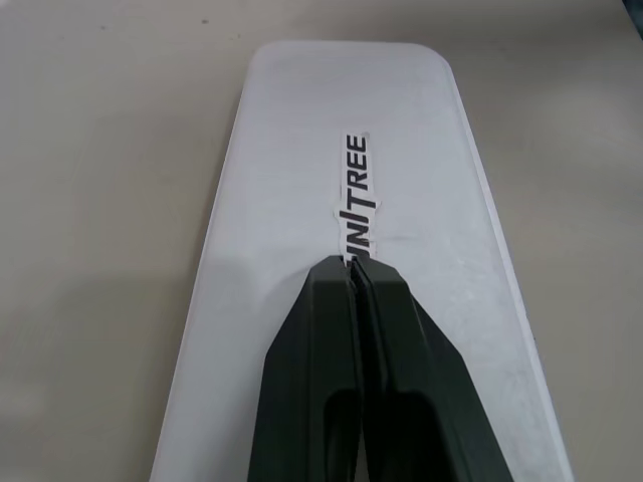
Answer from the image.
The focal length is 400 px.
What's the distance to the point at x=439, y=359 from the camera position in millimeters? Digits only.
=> 64
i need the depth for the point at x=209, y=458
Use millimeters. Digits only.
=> 77
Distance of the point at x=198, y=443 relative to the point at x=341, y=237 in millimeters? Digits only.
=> 58
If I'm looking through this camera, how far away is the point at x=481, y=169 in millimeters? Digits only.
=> 134
